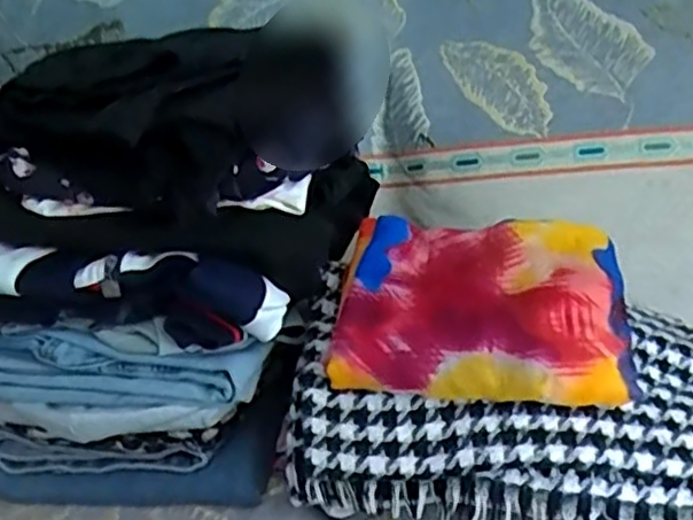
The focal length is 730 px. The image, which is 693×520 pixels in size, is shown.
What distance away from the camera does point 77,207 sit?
1.952 feet

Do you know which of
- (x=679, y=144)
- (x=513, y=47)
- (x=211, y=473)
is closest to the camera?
(x=211, y=473)

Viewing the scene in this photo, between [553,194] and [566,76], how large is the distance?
0.132 m

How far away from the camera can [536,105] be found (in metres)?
0.772

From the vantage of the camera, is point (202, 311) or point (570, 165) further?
point (570, 165)

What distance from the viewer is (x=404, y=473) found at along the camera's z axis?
1.687ft

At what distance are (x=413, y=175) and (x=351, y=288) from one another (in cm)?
27.1

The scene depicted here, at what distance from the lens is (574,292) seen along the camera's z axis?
0.555 meters

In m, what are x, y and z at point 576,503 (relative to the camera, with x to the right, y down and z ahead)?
(0.163, 0.172, 0.520)

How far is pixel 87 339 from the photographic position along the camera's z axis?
23.54 inches

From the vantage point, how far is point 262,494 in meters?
0.602

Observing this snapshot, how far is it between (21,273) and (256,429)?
23.2cm

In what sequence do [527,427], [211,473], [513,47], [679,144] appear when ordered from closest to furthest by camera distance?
1. [527,427]
2. [211,473]
3. [679,144]
4. [513,47]

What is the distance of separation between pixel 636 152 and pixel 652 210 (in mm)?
61

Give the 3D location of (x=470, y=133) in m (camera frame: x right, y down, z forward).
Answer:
(0.134, -0.136, 0.789)

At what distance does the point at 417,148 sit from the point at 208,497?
425 millimetres

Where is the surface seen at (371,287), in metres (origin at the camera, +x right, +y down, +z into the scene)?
(0.020, 0.022, 0.585)

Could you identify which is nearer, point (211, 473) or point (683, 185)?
point (211, 473)

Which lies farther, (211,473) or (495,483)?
(211,473)

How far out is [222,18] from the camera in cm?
87.4

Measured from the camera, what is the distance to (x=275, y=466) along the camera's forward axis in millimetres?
611

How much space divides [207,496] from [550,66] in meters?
0.555

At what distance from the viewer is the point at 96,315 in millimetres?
607
